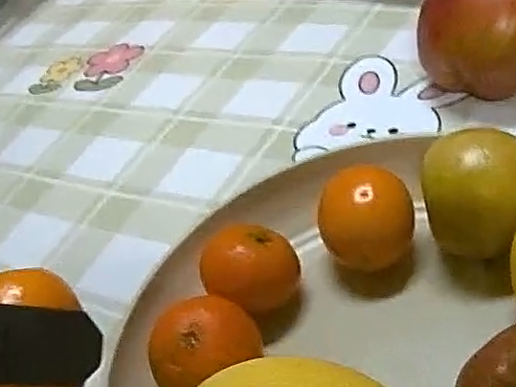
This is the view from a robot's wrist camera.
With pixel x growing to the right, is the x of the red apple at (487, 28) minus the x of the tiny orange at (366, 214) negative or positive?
positive
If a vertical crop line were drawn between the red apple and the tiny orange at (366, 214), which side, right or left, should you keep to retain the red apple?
right
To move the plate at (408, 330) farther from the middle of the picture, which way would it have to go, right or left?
right
